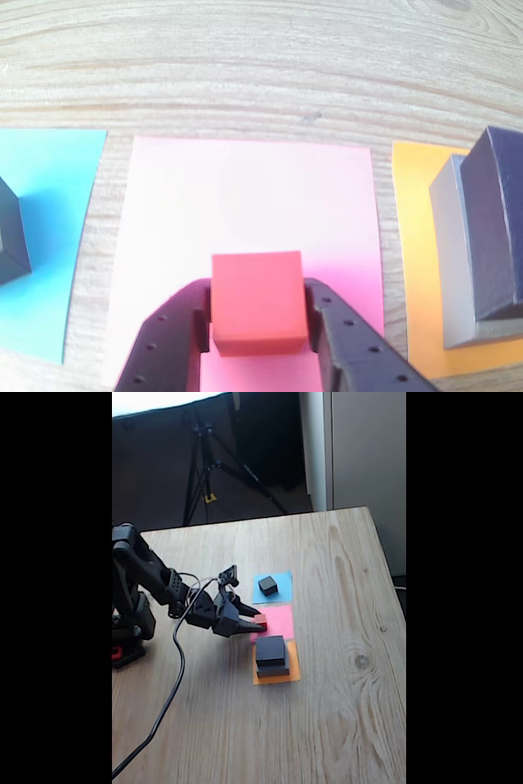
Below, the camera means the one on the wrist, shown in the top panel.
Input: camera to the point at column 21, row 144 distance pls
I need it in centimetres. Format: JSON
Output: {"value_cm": 19.8}
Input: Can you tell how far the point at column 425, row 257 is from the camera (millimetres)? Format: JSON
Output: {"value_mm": 174}
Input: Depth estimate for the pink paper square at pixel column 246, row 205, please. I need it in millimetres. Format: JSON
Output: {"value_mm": 184}
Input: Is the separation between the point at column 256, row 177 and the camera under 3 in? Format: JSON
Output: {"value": false}
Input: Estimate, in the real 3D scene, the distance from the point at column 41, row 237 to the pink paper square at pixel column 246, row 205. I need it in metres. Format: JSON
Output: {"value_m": 0.112}
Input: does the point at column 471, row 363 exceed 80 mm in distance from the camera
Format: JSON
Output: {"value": true}
